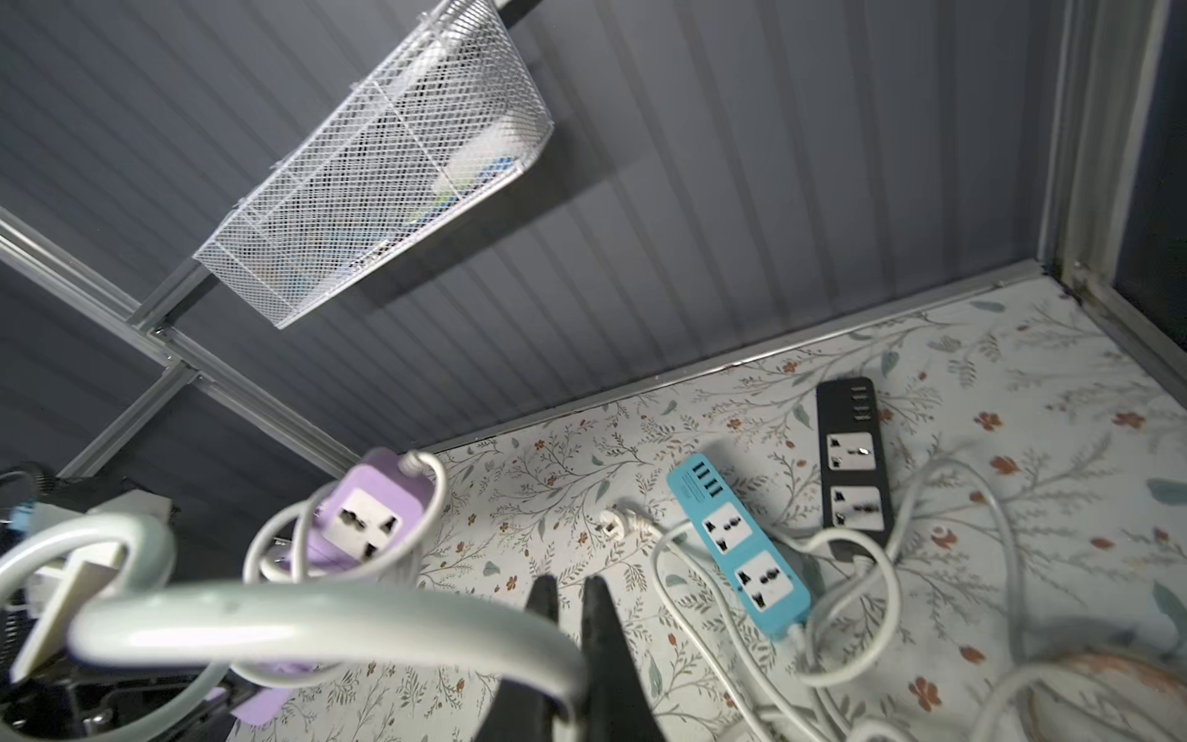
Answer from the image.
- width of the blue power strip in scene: 48 mm
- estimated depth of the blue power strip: 334 mm
